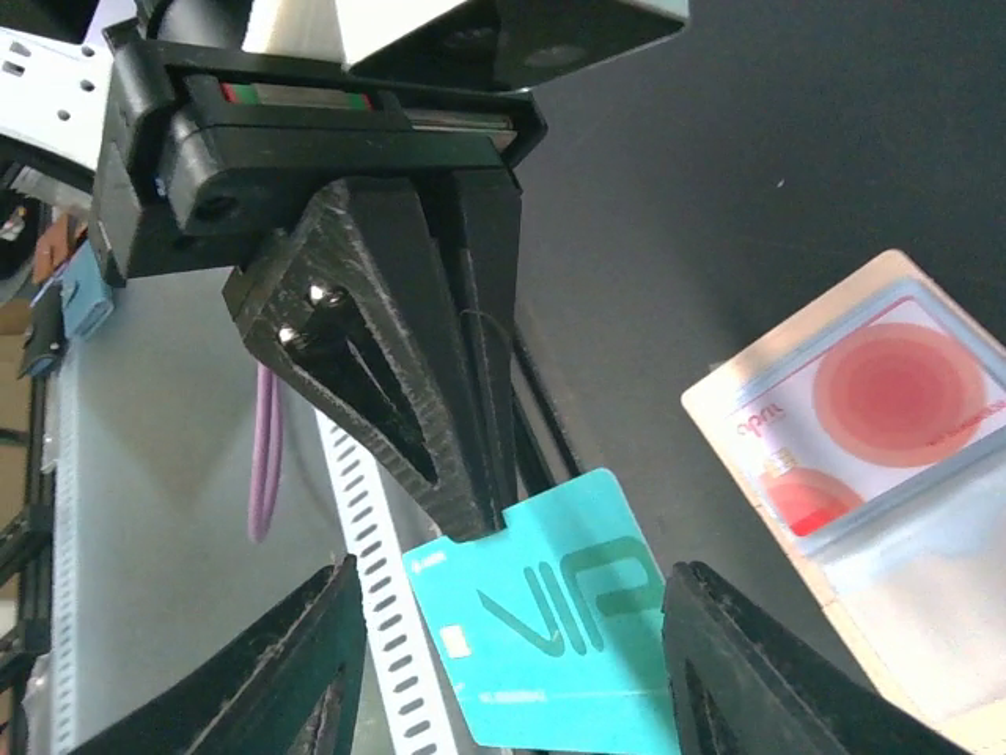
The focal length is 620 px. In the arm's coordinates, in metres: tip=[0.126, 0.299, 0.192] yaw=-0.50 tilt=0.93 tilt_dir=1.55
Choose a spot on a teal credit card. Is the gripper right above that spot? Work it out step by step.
Teal credit card: at (543, 612)
Where the gripper would land: (594, 593)
Error right in the image ≈ -0.015 m
Error up in the image ≈ -0.005 m
Image right, in the arm's axes = (cos(yaw), sin(yaw)) = (cos(-0.50), sin(-0.50)) = (0.878, -0.479)
Image up, in the arm's axes = (-sin(yaw), cos(yaw)) = (0.479, 0.878)
Move = error right × image right + error up × image up = -0.015 × (0.878, -0.479) + (-0.005) × (0.479, 0.878) = (-0.016, 0.003) m
Goal = tip + move = (0.126, 0.299) + (-0.016, 0.003) = (0.110, 0.302) m
Length of the move = √((-0.016)² + 0.003²) = 0.016 m
Lined up (within 0.02 m)? 0.016 < 0.02, so yes
